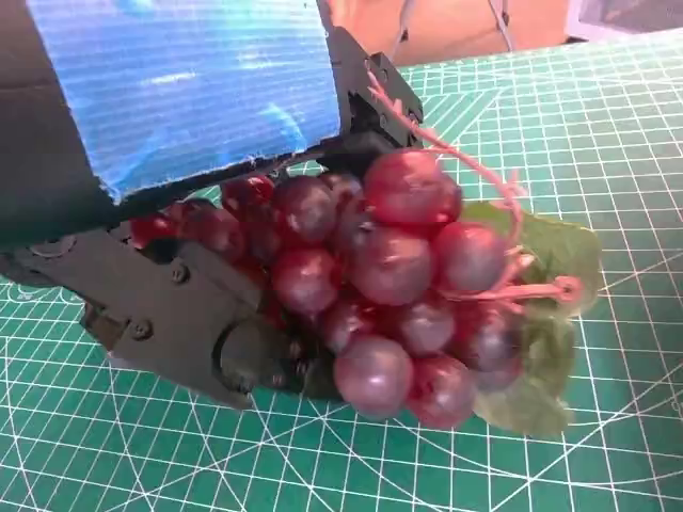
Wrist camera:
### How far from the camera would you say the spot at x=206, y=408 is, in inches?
5 inches.

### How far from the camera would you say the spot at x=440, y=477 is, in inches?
4 inches.

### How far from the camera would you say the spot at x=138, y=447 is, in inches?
5 inches.

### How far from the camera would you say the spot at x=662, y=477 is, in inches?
4 inches.

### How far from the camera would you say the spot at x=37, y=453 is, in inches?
5 inches.

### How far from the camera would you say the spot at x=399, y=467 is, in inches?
4 inches.

